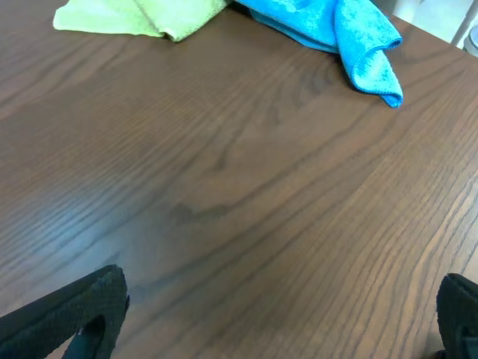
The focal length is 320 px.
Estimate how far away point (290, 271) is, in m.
0.233
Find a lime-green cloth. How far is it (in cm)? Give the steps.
Pixel: (154, 18)
Opposite edges: (54, 20), (207, 20)
Span in the image = 207 - 54 = 153 px
Actual span ≈ 17.4 cm
Distance from the camera = focal length × actual span / span in the image = 320 × 17.4 / 153 = 36.4 cm
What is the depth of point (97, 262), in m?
0.224
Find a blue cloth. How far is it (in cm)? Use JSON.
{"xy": [345, 28], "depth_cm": 34.4}
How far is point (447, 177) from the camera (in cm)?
29.5
